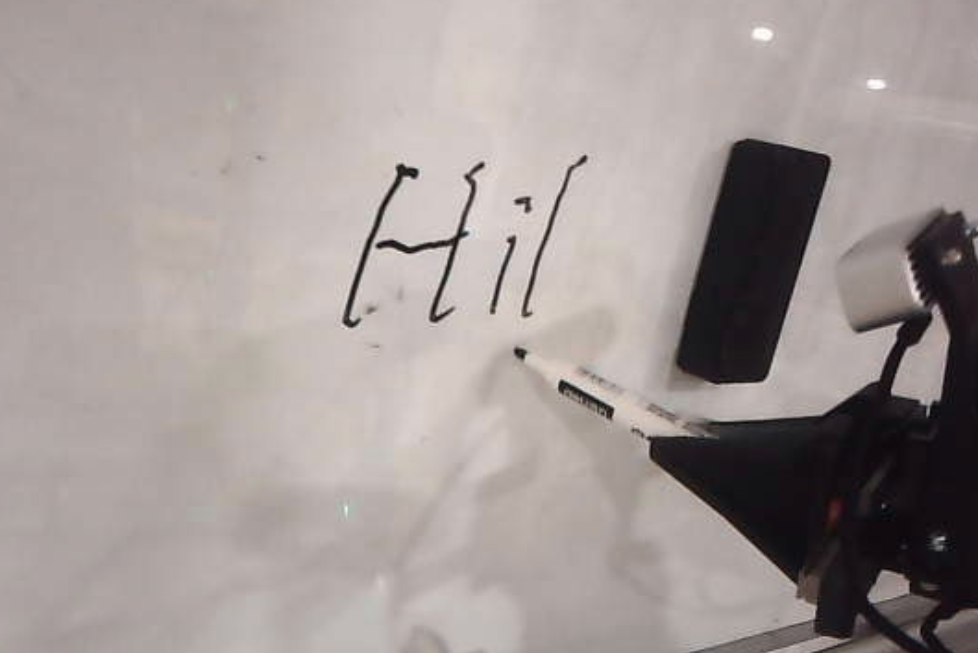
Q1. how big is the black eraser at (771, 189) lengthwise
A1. approx. 12.2 cm

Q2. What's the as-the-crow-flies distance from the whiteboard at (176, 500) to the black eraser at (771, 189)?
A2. approx. 31.4 cm

